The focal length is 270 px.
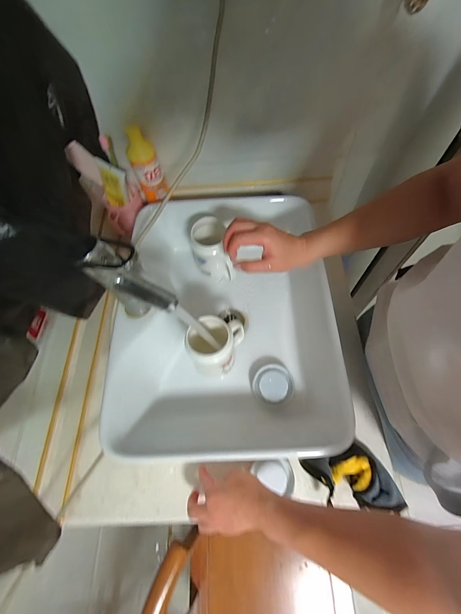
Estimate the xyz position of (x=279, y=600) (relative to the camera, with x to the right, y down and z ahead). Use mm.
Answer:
(121, 704, 693)

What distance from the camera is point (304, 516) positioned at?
329 mm

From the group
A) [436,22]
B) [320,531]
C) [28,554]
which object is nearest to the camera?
[28,554]

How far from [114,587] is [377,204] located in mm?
1474

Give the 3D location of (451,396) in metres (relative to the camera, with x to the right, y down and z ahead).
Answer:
(0.216, 0.086, 0.262)

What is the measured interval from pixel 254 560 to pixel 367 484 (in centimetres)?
50.5

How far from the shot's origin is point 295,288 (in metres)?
0.604

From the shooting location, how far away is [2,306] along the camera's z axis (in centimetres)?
35.1

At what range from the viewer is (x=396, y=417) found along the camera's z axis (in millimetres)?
380

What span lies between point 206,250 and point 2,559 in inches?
17.17

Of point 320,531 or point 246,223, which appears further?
point 246,223

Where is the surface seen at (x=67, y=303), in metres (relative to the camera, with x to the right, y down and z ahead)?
(-0.245, -0.009, 0.429)

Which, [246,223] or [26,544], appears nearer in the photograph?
[26,544]

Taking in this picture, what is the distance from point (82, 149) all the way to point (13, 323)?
13.82 inches

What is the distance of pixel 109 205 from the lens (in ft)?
2.056

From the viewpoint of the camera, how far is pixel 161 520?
0.476 metres

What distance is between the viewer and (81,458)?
1.663 ft

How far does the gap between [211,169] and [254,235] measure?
1.167 ft

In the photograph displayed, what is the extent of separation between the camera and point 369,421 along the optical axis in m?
0.500

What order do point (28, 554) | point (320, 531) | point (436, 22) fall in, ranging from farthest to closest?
point (436, 22) > point (320, 531) > point (28, 554)

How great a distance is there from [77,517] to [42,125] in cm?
62.6

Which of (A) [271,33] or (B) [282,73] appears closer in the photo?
(A) [271,33]

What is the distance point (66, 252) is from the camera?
1.216ft
